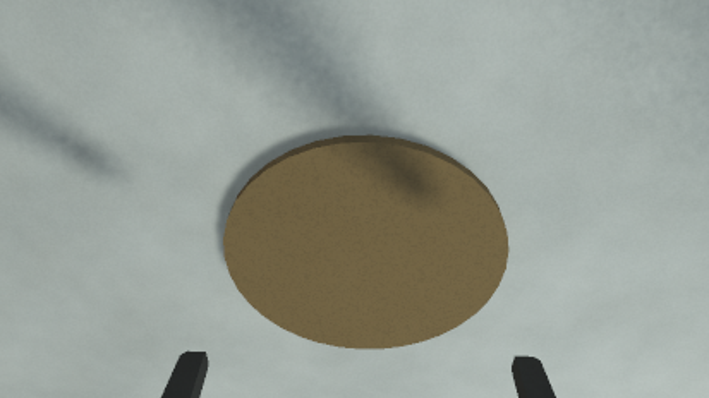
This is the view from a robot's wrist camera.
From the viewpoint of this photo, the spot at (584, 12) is 12 centimeters away.
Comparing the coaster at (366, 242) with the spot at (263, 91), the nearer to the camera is the spot at (263, 91).
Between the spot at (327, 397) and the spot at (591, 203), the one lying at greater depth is the spot at (327, 397).
